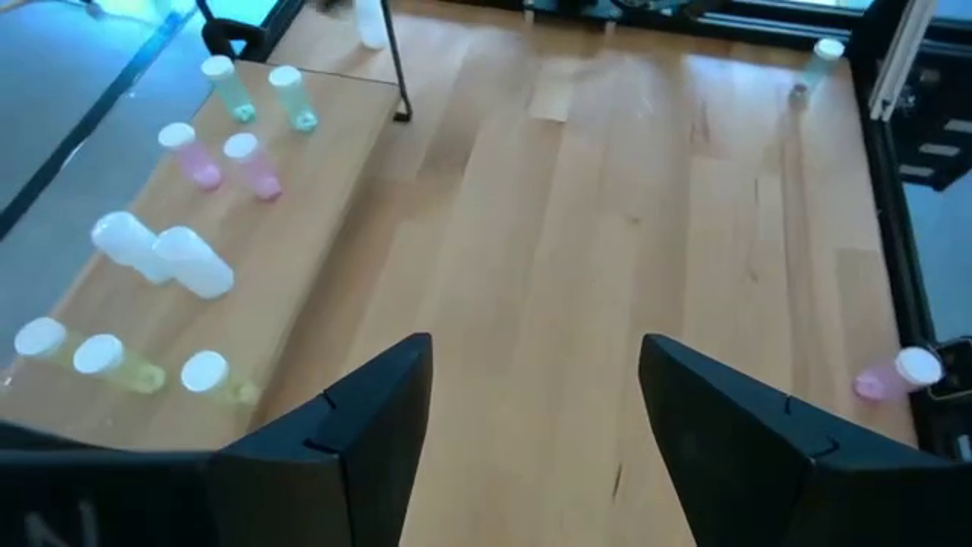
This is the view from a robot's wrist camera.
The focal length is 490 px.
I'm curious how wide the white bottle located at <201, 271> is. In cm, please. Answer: Looks like 3.4 cm.
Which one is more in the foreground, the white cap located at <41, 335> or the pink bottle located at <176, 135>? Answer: I'd say the white cap.
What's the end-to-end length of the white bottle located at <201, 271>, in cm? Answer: Roughly 6.5 cm.
